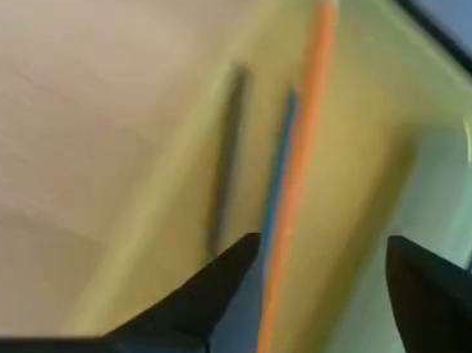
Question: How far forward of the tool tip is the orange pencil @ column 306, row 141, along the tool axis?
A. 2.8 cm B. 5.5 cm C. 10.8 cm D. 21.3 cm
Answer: C. 10.8 cm

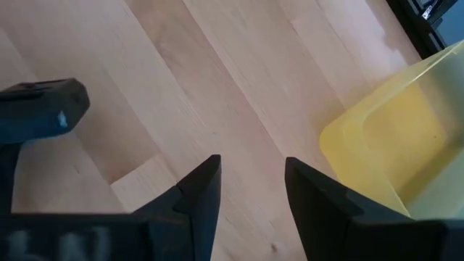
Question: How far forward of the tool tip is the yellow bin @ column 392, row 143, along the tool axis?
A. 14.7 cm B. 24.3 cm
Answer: A. 14.7 cm

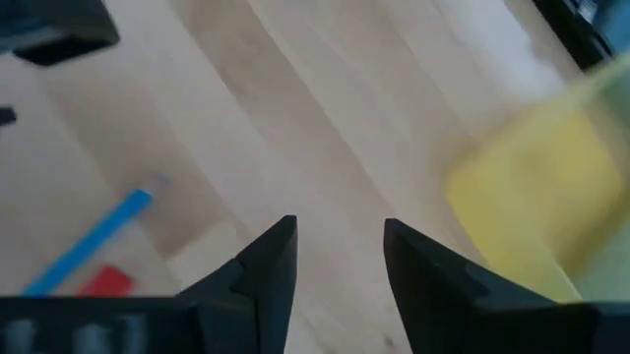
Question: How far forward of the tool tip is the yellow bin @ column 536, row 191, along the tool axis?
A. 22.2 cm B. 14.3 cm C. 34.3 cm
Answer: B. 14.3 cm

